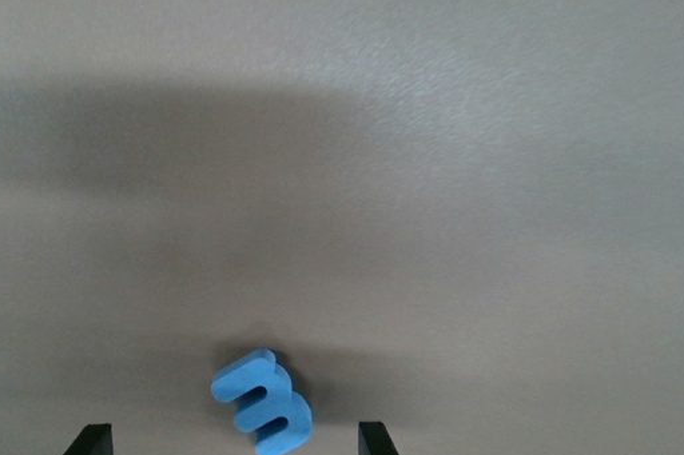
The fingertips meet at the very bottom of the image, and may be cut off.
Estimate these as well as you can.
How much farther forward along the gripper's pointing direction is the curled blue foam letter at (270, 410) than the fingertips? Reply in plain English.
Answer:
1.4 cm more.
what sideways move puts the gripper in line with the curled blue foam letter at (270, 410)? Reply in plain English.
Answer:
Looks like 1.2 cm right.
